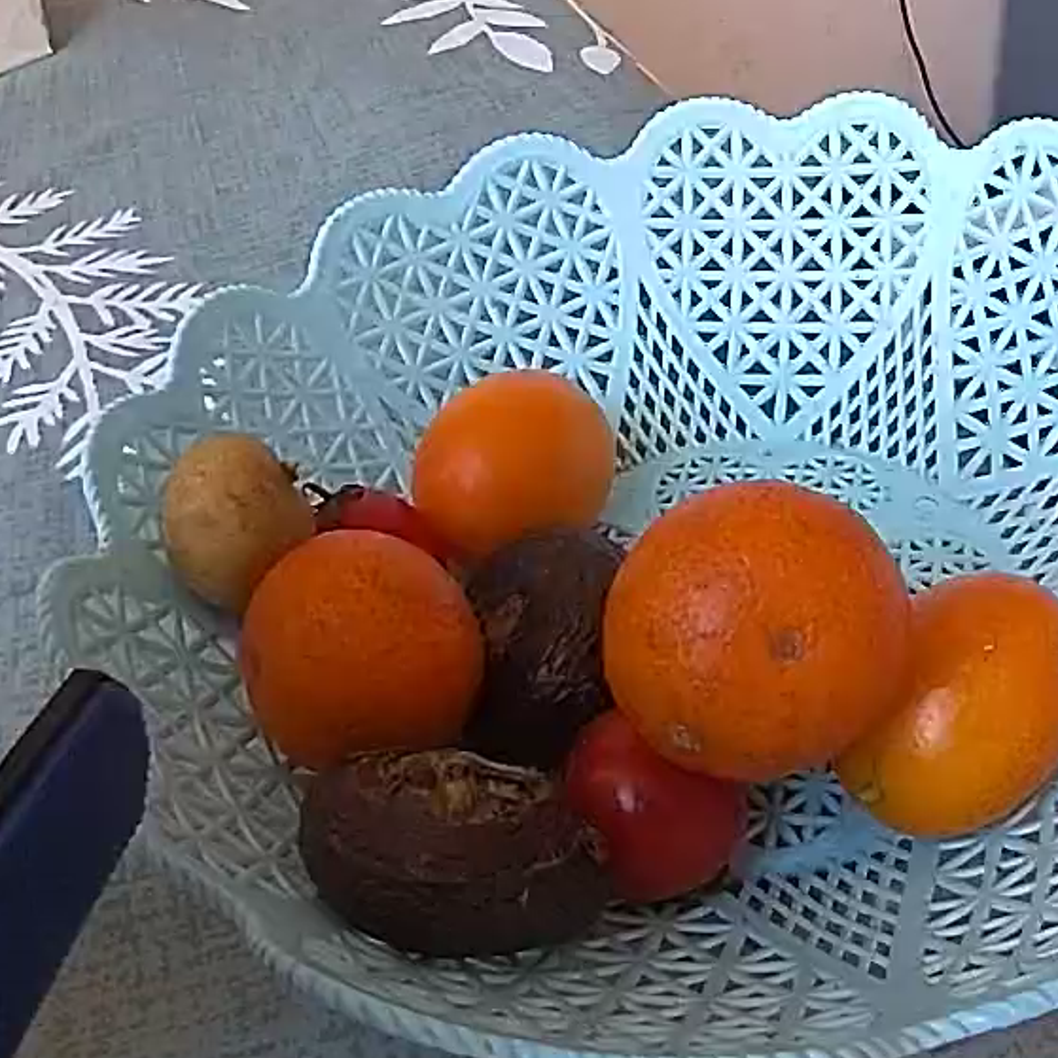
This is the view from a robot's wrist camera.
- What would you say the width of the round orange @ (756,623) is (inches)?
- Roughly 1.5 inches.
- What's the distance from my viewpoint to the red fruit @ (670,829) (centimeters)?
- It's about 15.0 centimeters away.
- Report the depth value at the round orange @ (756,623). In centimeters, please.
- Its depth is about 13.5 centimeters.
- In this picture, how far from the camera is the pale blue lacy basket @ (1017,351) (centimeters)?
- Its depth is about 23.2 centimeters.
